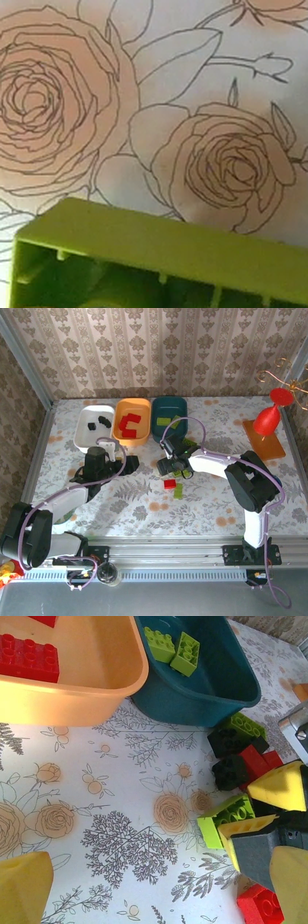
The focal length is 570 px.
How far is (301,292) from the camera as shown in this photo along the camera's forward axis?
8.1cm

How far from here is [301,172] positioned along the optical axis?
0.111m

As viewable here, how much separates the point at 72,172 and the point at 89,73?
0.021 metres

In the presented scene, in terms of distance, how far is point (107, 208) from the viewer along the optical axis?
107 mm

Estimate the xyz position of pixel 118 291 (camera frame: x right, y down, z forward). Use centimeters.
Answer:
(-0.5, 2.0, 8.7)

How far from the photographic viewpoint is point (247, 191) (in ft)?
0.374

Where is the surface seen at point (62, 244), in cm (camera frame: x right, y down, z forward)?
(-1.3, 1.3, 8.8)

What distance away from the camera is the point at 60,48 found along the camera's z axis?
0.123 m

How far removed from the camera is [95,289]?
0.292 feet

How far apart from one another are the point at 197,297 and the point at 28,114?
0.056 meters

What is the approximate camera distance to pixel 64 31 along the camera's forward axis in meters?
0.123

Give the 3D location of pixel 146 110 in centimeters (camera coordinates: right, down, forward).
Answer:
(-0.1, -0.9, 11.9)

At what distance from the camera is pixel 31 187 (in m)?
0.124

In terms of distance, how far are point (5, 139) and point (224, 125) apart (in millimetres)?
45

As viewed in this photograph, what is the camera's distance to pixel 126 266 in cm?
9.3

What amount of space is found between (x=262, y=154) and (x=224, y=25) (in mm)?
27

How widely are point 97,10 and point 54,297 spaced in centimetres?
5.7

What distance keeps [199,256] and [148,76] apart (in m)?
0.043
